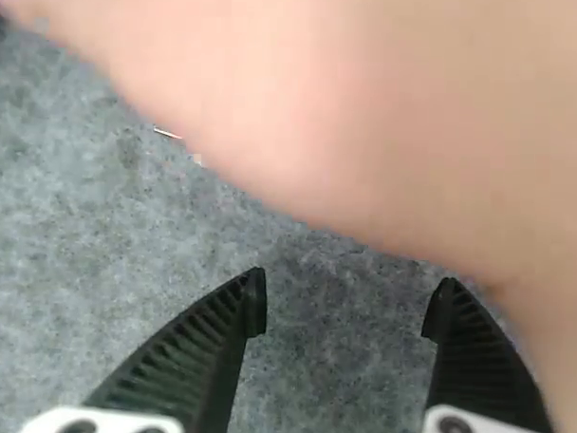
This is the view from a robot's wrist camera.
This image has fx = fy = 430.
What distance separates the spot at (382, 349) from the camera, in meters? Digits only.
0.13

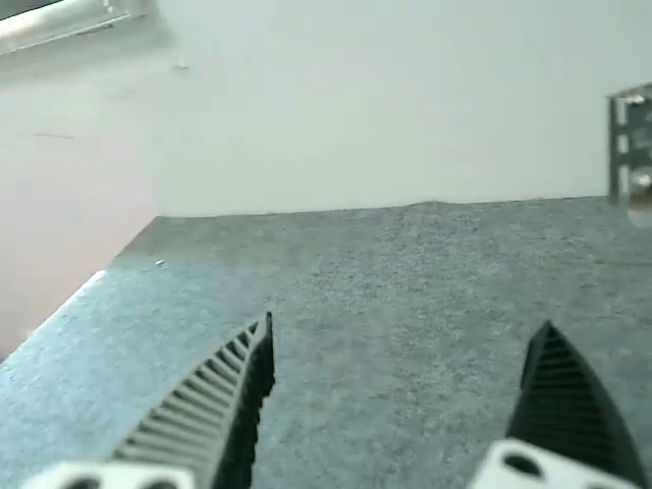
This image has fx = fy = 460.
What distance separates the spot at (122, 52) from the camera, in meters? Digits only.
0.51

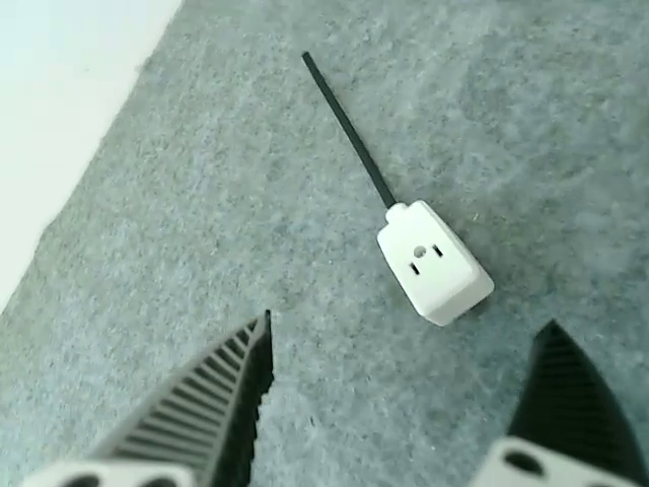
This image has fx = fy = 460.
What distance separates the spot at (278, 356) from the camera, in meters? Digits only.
0.24

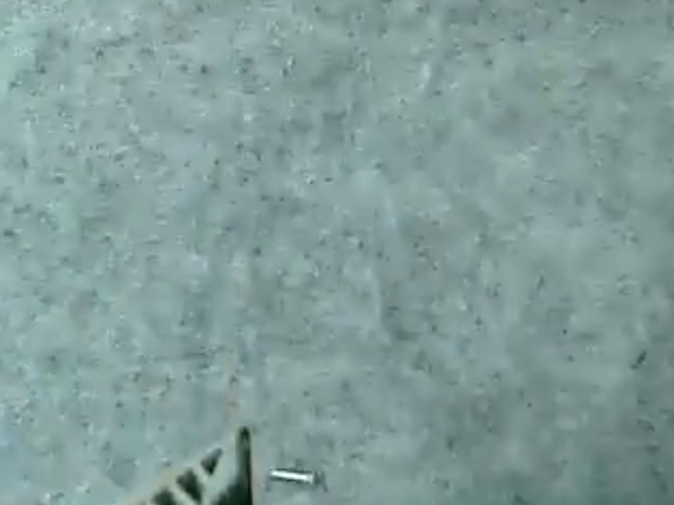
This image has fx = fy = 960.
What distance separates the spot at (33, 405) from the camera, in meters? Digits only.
0.20

